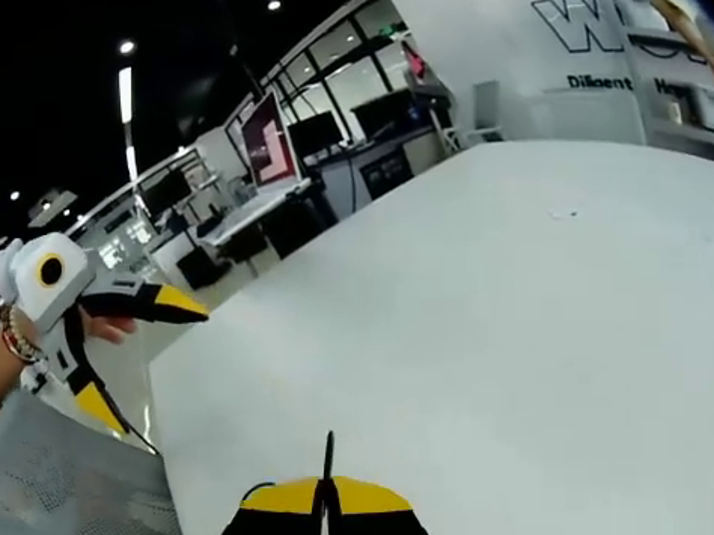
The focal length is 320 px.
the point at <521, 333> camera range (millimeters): 243
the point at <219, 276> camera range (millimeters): 3715
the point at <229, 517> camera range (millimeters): 173
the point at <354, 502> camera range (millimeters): 72
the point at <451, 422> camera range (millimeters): 197
